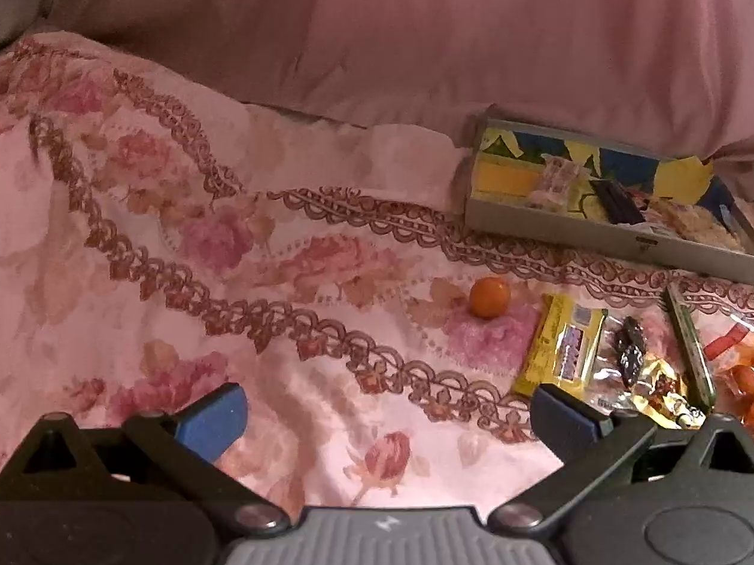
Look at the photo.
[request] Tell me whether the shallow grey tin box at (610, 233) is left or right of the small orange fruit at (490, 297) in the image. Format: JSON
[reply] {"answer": "right"}
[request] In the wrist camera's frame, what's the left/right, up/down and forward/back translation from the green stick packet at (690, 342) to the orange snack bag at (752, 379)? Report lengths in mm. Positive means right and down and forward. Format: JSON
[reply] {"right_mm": 31, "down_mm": 25, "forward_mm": -52}
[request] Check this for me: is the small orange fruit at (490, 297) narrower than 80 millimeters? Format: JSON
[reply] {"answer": true}
